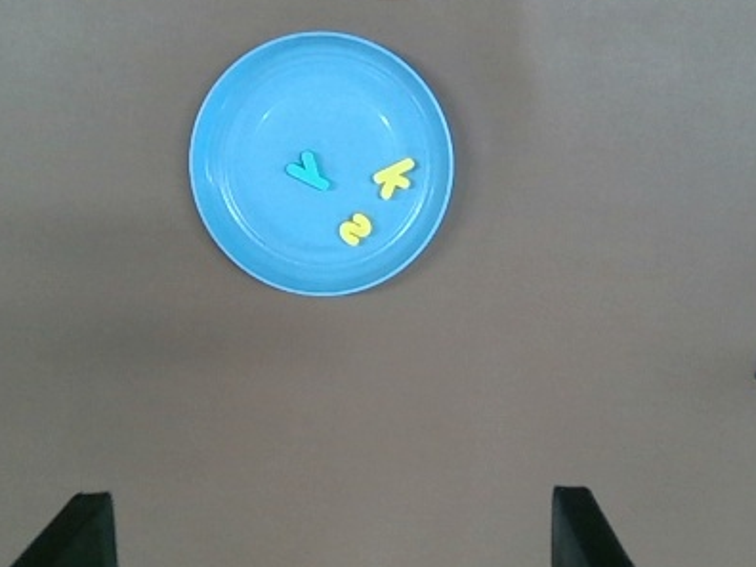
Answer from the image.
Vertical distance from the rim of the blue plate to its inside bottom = 1.7 centimeters
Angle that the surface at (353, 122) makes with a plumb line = 89°
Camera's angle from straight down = 14°
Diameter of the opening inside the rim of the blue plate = 18.7 centimeters
